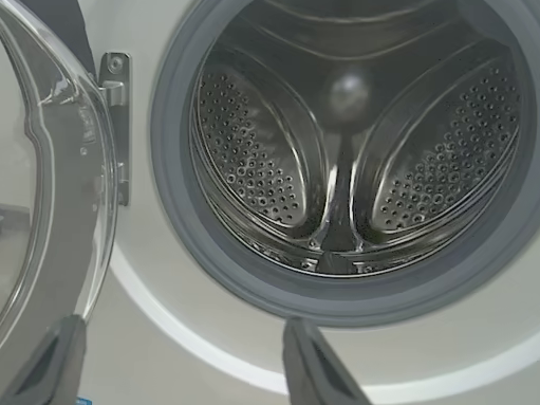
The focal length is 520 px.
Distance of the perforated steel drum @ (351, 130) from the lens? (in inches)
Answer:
About 18.5 in.
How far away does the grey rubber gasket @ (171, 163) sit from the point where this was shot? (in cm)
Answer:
It's 46.5 cm away.
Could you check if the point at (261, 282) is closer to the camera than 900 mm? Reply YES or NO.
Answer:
YES
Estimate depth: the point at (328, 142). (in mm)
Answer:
It's about 476 mm away.
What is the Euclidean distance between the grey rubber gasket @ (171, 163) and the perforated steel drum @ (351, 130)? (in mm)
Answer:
I get 157 mm.
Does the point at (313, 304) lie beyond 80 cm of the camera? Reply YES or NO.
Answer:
NO
